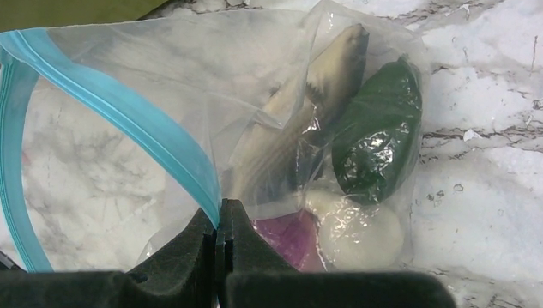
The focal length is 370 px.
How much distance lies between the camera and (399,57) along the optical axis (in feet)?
0.919

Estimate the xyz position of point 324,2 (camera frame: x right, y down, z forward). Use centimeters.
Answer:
(4.4, -12.8, 31.9)

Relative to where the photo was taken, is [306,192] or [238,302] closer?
[238,302]

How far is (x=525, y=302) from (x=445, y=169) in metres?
0.096

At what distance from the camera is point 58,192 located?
1.515ft

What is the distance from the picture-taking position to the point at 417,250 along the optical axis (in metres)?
0.276

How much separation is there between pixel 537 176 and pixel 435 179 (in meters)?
0.059

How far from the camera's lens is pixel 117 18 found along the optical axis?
37.1 centimetres

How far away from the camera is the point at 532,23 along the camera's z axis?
0.258 m

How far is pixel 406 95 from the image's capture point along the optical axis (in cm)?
26.4

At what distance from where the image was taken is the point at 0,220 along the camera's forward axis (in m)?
0.520

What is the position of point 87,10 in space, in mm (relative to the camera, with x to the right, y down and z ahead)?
(-176, -137, 342)

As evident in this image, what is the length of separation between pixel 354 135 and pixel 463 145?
79 mm

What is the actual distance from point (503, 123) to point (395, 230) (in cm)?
10.1

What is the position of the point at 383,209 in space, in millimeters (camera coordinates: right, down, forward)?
(76, 38, 261)

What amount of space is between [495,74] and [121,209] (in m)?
0.372

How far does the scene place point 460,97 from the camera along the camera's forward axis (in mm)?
273

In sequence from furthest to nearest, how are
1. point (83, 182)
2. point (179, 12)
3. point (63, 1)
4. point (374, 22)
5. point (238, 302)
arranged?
point (83, 182), point (179, 12), point (63, 1), point (374, 22), point (238, 302)

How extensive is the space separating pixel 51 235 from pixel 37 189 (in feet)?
0.229

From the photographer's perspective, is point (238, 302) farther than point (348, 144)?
No

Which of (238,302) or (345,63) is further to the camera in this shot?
(345,63)

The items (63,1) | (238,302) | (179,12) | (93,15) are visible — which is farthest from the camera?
(179,12)

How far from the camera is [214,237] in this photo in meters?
0.102
